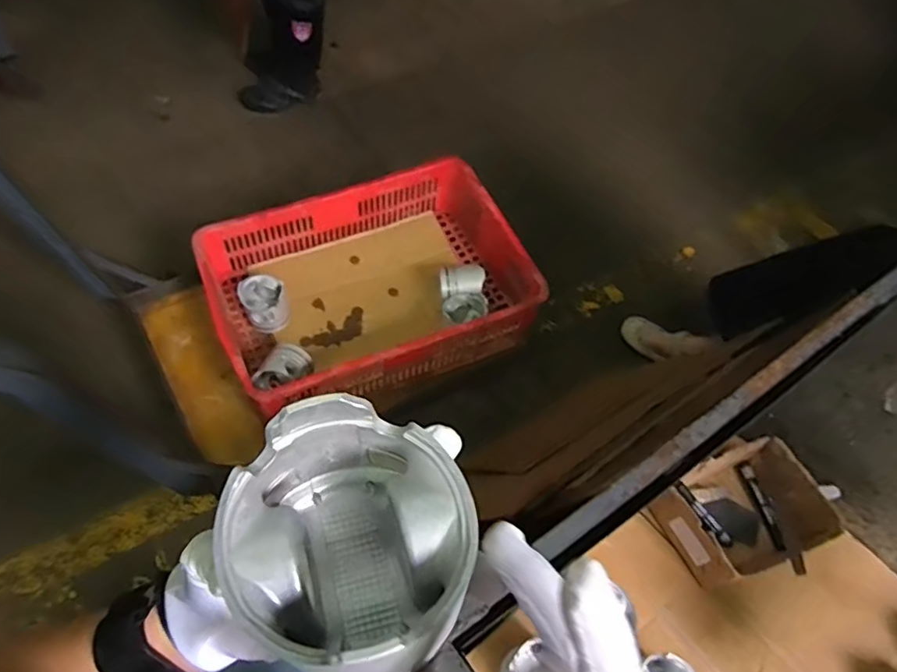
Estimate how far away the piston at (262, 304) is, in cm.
122.2
